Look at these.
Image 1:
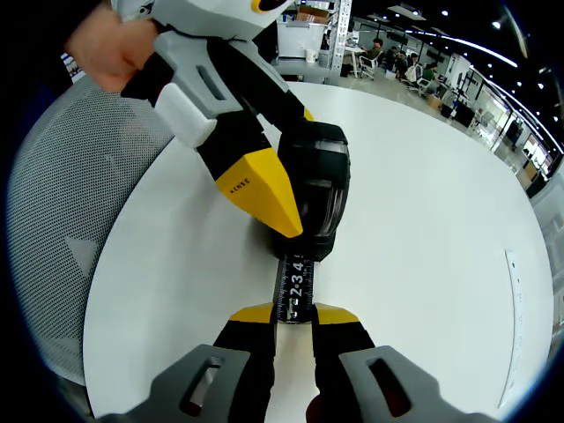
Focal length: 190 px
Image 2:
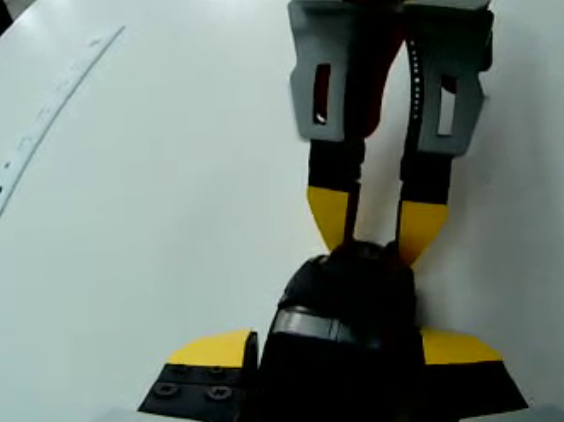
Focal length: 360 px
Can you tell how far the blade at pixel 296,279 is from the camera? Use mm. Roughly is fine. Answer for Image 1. Roughly 117 millimeters
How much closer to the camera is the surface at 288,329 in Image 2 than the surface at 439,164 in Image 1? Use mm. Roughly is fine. 137 millimeters
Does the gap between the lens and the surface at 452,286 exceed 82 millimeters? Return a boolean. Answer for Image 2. True
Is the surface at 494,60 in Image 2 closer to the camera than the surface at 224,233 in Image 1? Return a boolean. False
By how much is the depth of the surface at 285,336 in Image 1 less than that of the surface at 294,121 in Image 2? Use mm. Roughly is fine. 138 millimeters
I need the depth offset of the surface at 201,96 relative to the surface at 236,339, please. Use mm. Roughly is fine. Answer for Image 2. Roughly 182 millimeters
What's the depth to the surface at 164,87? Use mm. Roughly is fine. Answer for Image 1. Roughly 51 millimeters
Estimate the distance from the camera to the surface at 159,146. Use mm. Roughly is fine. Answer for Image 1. Roughly 238 millimeters
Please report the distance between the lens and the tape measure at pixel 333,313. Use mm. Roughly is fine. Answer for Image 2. Roughly 98 millimeters
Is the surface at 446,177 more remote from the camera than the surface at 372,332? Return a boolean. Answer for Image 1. True
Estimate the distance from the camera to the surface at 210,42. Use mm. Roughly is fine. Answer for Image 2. Roughly 333 millimeters
